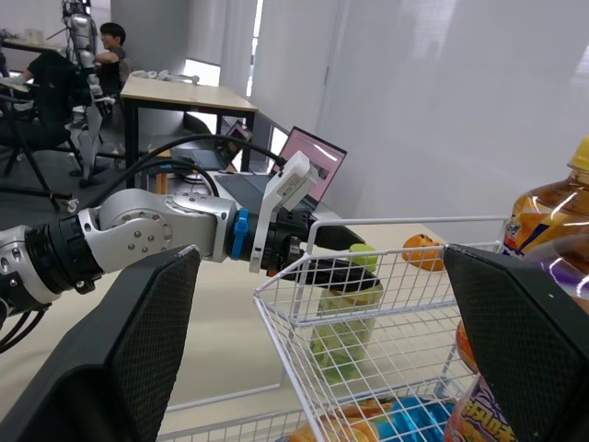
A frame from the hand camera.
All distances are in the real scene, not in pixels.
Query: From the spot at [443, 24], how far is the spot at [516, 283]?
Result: 106 cm
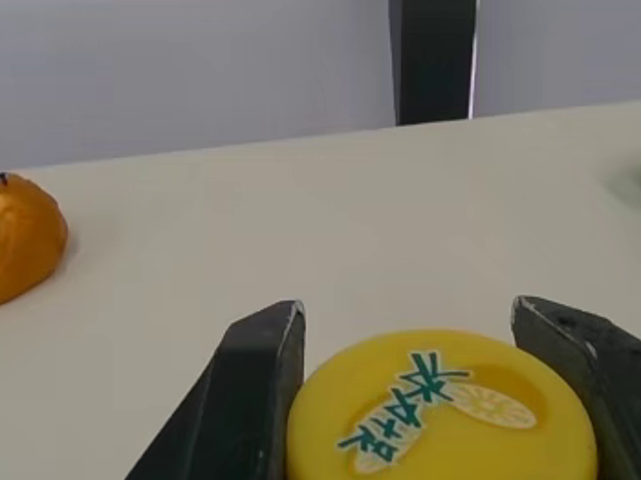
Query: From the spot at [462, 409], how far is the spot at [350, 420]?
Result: 1 cm
